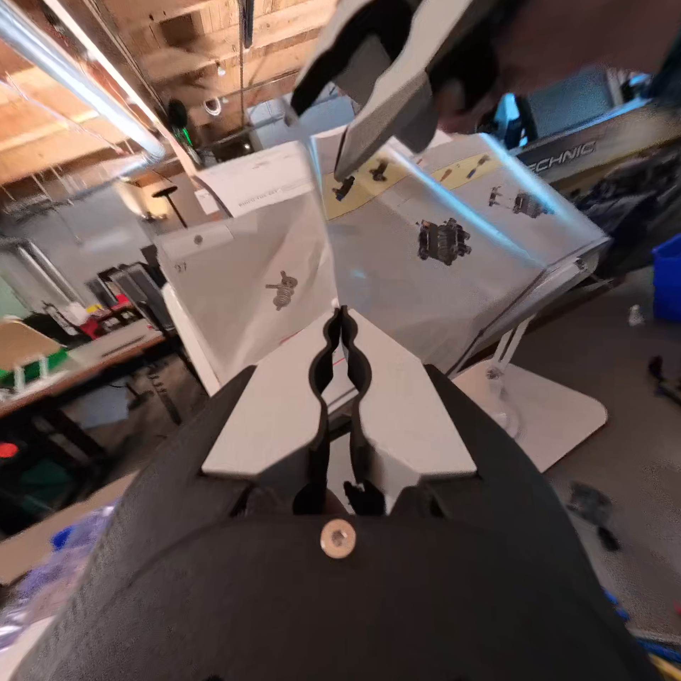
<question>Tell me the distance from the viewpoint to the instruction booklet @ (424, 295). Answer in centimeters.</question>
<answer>20.3 centimeters</answer>
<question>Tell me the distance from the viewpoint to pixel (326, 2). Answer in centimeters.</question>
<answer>428.5 centimeters</answer>
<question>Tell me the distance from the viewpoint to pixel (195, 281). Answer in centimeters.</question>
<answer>23.1 centimeters</answer>
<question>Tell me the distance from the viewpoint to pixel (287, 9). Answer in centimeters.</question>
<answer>419.1 centimeters</answer>
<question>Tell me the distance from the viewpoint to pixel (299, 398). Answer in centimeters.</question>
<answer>8.3 centimeters</answer>
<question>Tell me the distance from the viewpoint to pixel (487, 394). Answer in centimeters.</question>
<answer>39.2 centimeters</answer>
